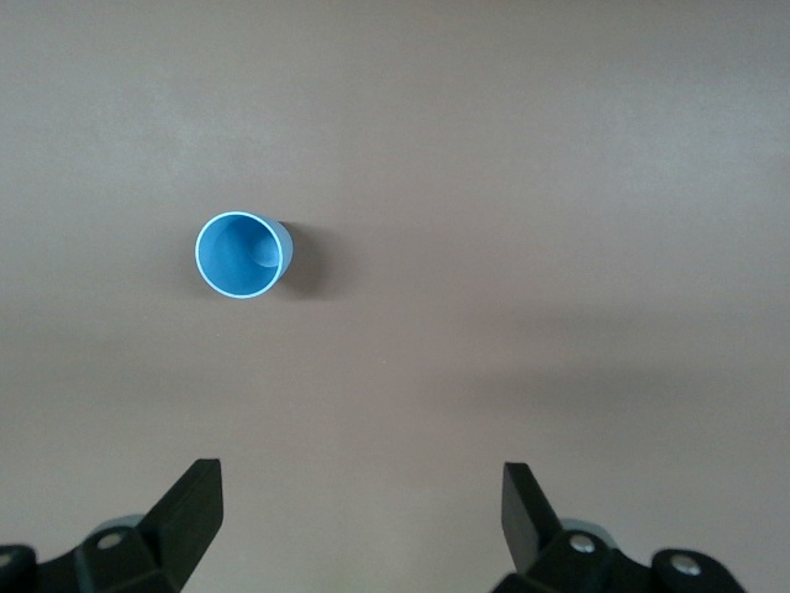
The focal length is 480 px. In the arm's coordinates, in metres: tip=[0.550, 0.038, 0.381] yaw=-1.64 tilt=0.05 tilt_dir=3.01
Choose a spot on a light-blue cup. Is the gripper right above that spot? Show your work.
Light-blue cup: at (242, 247)
Where the gripper would land: (386, 295)
Offset right in the picture ≈ -0.155 m
Offset up in the picture ≈ 0.056 m
Picture right, in the arm's axes = (cos(yaw), sin(yaw)) = (cos(-1.64), sin(-1.64)) = (-0.069, -0.998)
Picture up, in the arm's axes = (-sin(yaw), cos(yaw)) = (0.998, -0.069)
Move = offset right × picture right + offset up × picture up = -0.155 × (-0.069, -0.998) + 0.056 × (0.998, -0.069) = (0.067, 0.151) m
Goal = tip + move = (0.550, 0.038) + (0.067, 0.151) = (0.617, 0.189) m
Length of the move = √(0.067² + 0.151²) = 0.165 m
Lined up (within 0.02 m)? 0.165 ≥ 0.02, so no
